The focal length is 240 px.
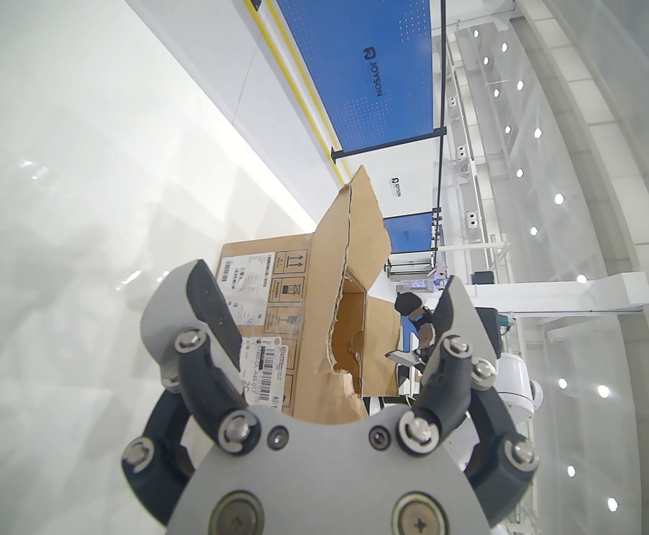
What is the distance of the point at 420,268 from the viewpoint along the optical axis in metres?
5.88

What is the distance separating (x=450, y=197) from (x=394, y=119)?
6.42m

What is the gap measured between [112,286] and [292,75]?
2.20 metres

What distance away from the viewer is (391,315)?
0.62 metres

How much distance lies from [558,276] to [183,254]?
28.069ft

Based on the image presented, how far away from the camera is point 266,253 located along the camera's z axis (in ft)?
1.10

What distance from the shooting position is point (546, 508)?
209.85 inches

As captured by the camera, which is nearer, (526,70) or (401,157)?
(401,157)

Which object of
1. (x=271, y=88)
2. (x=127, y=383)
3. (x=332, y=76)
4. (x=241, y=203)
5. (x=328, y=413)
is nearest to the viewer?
(x=328, y=413)

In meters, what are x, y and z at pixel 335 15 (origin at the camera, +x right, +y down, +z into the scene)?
(0.021, -1.677, 1.513)

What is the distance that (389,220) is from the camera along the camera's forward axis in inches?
151.83

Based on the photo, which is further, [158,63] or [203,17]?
[203,17]

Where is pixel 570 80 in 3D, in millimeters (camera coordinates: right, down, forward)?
(6331, -4968, 5632)

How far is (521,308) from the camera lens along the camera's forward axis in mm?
5823

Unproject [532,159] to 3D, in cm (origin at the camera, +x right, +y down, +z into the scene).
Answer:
(612.5, -331.9, 707.8)

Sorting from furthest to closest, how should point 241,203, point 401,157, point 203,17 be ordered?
point 401,157
point 203,17
point 241,203

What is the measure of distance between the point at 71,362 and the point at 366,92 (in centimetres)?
242.2

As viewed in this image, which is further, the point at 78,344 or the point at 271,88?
the point at 271,88

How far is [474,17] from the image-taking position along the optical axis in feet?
23.69

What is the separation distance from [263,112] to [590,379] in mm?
8599

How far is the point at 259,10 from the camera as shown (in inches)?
58.02

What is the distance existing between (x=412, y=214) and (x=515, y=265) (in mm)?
5495

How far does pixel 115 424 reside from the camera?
23.1 centimetres
